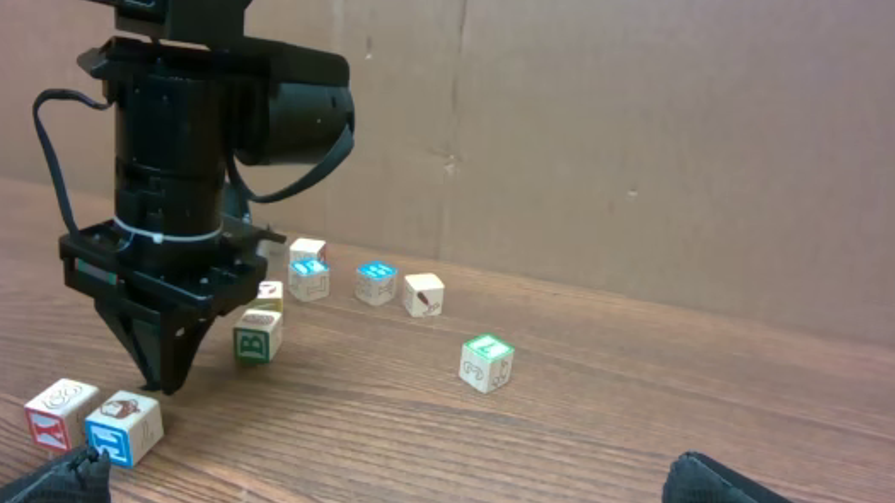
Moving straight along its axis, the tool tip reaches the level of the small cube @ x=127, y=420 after 190 mm.
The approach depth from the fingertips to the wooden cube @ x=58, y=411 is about 193 mm.
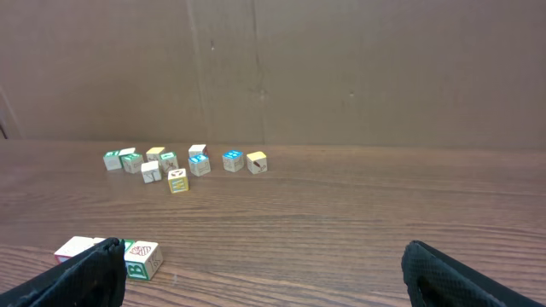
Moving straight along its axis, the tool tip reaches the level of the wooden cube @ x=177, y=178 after 342 mm.
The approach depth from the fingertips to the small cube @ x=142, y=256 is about 164 mm.
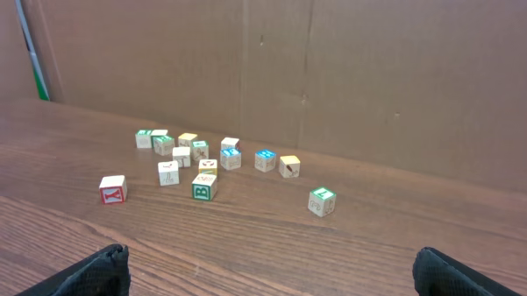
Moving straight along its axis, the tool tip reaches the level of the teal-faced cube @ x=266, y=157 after 411 mm.
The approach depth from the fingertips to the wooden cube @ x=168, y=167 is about 349 mm.
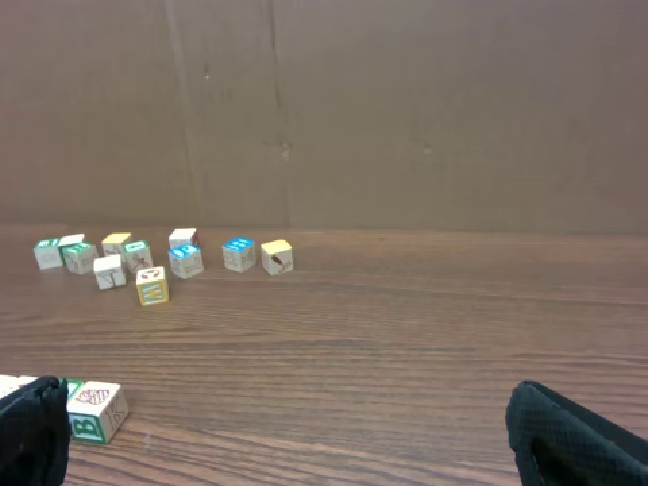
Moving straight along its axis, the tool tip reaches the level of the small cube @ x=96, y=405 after 163 mm.
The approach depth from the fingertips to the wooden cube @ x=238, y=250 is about 406 mm.
